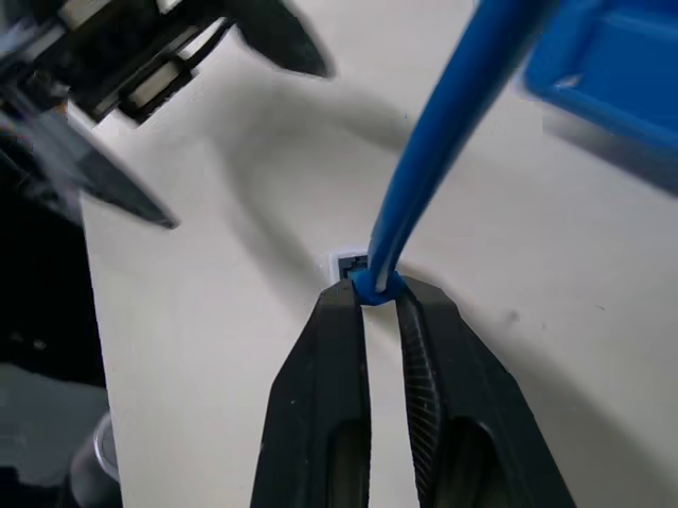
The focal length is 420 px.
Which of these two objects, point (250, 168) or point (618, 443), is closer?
point (618, 443)

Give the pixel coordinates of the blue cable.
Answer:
(445, 139)

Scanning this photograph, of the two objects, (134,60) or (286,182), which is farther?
(286,182)

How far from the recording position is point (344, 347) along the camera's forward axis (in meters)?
0.07

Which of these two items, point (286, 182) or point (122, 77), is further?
point (286, 182)

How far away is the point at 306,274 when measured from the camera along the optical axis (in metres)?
0.19

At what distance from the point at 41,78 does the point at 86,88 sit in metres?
0.01

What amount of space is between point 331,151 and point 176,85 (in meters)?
0.08

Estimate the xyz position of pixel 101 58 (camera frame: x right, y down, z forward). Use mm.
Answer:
(-84, -70, 150)

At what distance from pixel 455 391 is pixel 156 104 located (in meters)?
0.17

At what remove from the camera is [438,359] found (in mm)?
67

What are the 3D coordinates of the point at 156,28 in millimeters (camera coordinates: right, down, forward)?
(-67, -85, 156)

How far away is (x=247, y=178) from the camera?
0.782 ft

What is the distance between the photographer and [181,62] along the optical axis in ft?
0.55

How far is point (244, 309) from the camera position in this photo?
0.19m

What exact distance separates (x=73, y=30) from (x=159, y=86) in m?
0.03

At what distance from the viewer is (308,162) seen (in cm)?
22.1

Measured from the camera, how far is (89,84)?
0.15 metres
